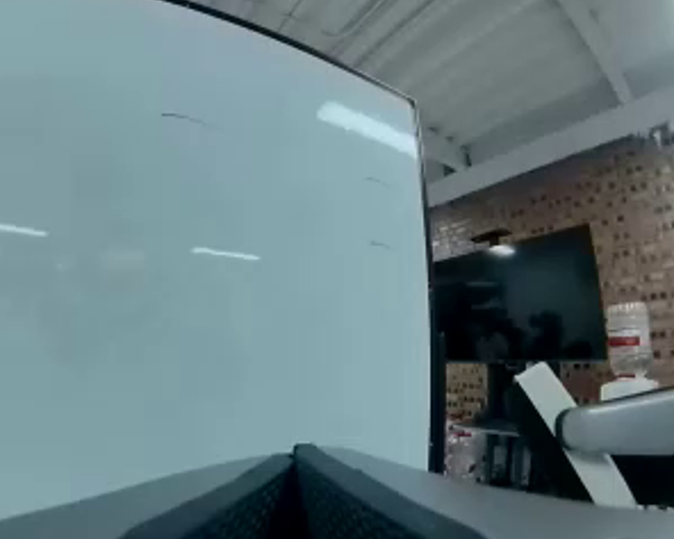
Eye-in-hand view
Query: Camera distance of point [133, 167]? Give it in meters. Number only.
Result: 0.398
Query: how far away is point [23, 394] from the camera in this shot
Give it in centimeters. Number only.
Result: 27.3
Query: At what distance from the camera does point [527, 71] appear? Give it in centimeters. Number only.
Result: 200.3
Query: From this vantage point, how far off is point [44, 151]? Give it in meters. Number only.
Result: 0.330
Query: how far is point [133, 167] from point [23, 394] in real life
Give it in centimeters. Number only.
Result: 31.4
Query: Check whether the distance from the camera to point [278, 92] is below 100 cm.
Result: Yes
